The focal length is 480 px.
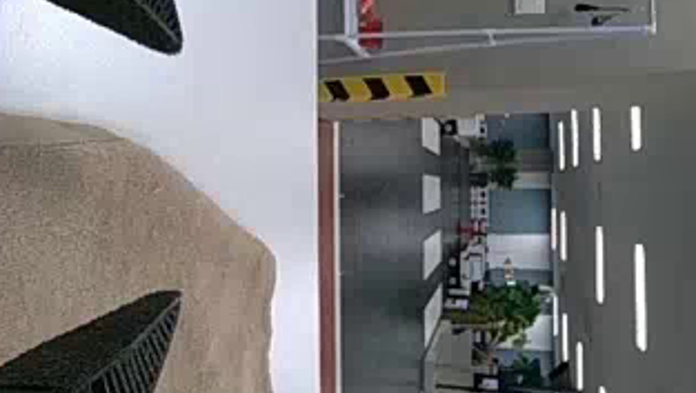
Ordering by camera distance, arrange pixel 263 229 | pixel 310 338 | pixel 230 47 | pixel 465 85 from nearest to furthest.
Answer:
pixel 230 47 < pixel 263 229 < pixel 310 338 < pixel 465 85

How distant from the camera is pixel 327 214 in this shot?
3.004 m

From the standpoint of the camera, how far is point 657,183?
5066 millimetres

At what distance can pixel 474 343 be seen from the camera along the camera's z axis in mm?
9137

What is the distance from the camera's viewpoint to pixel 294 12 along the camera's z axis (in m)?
0.530

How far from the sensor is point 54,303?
25.1 centimetres

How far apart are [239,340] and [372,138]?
3717 mm

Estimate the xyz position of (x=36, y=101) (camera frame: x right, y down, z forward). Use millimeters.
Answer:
(-154, -48, 243)

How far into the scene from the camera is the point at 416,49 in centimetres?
199.2

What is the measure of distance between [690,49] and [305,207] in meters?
1.915

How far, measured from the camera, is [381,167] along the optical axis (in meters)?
4.334

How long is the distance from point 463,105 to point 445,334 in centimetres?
611.6

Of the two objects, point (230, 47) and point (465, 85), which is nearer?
point (230, 47)

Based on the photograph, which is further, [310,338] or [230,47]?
[310,338]

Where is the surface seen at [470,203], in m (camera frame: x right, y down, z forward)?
(2.744, 0.141, 10.681)

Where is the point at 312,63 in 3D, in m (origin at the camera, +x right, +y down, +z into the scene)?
(-0.042, -0.162, 0.578)

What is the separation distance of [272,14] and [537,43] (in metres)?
1.762

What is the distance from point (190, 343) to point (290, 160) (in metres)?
0.236

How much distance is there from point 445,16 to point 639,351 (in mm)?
5629

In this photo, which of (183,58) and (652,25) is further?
(652,25)

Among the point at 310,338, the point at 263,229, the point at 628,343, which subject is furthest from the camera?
the point at 628,343

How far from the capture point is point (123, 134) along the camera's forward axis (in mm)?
298

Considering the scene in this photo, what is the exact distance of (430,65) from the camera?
2.096 meters
